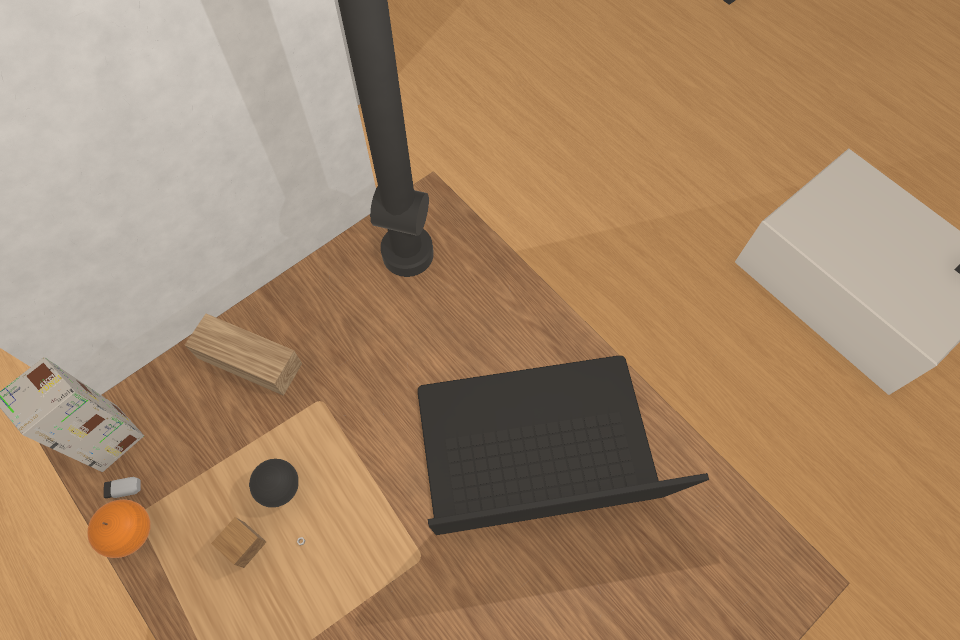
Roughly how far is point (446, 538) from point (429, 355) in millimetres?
279

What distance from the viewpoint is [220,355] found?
1.030 metres

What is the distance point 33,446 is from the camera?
6.058 feet

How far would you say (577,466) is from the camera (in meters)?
1.000

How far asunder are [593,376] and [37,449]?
1584mm

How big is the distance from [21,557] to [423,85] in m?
1.820

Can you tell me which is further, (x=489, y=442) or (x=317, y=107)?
(x=317, y=107)

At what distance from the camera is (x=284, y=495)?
94.5 cm

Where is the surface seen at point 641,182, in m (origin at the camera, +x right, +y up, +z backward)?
(0.518, 0.441, -2.220)

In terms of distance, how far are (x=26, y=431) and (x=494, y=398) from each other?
606 mm

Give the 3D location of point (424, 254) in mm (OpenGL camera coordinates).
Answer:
(-90, 107, -1126)

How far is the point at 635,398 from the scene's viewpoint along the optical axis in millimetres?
1046

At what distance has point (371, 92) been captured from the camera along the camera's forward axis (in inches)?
31.03

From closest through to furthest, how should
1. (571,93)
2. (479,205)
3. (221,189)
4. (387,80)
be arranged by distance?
(387,80)
(221,189)
(479,205)
(571,93)

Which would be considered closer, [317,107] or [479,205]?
[317,107]

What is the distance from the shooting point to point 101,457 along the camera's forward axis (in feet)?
3.221

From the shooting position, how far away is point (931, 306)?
5.832ft
